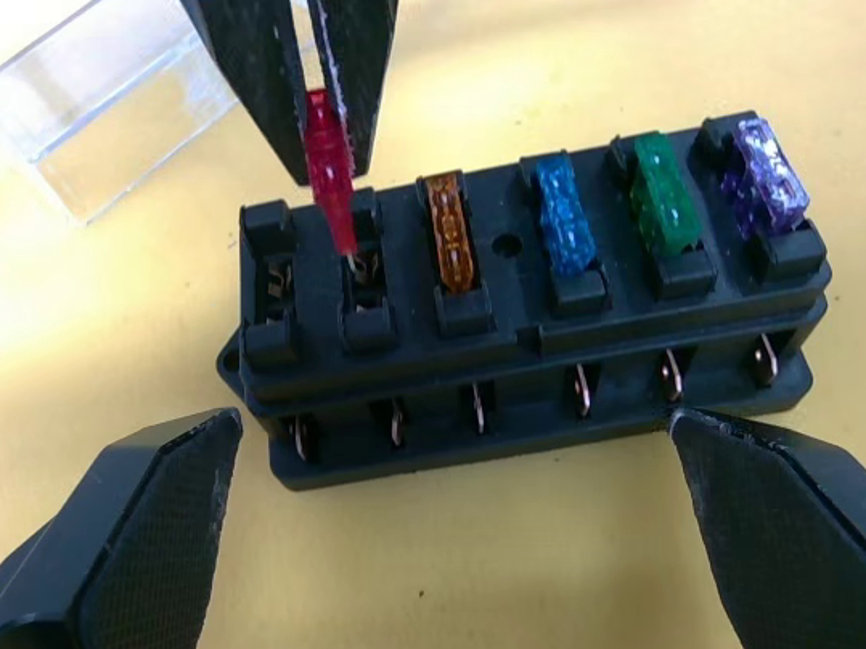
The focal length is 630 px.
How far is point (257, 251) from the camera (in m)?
0.112
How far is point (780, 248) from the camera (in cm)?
9.3
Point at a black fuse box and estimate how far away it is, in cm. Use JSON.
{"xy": [392, 373], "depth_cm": 10.1}
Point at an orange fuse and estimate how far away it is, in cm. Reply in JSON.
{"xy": [444, 187], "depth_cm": 10.6}
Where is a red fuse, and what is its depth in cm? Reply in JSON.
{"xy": [328, 159], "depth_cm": 8.7}
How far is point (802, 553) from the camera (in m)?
0.070
